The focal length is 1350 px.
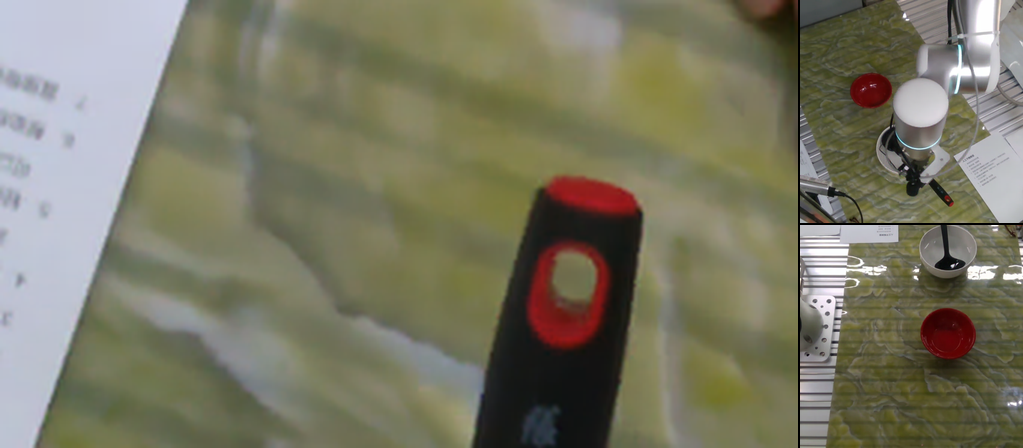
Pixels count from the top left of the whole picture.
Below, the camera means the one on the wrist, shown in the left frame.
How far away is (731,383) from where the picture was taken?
0.377m

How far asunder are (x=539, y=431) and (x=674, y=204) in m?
0.154

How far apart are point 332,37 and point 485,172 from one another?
5.9cm

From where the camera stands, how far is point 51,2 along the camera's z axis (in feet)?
1.368

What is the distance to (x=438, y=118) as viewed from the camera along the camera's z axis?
0.396 m

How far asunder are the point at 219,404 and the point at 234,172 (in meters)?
0.068

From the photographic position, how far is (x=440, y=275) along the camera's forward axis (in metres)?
0.393

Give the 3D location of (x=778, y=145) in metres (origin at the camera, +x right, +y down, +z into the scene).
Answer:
(0.109, -0.023, 0.380)

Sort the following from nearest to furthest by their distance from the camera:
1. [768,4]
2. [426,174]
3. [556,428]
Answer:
1. [556,428]
2. [768,4]
3. [426,174]

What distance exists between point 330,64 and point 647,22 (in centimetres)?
9.3

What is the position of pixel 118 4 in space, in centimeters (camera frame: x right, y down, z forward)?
(-8.0, -6.4, 41.4)

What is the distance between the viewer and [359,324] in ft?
1.297

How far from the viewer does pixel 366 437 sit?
15.45 inches

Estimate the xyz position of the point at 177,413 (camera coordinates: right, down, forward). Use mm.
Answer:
(-63, 55, 402)

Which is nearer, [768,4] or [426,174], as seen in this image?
[768,4]

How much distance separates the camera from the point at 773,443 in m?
0.373

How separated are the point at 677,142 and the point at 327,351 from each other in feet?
0.387

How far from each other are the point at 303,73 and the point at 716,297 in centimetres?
13.6

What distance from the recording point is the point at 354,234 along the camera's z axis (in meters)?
0.398

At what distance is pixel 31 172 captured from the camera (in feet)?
1.358

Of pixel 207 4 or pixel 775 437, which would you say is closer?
pixel 775 437

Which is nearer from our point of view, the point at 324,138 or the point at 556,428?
the point at 556,428

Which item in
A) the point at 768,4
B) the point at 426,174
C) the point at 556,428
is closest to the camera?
the point at 556,428
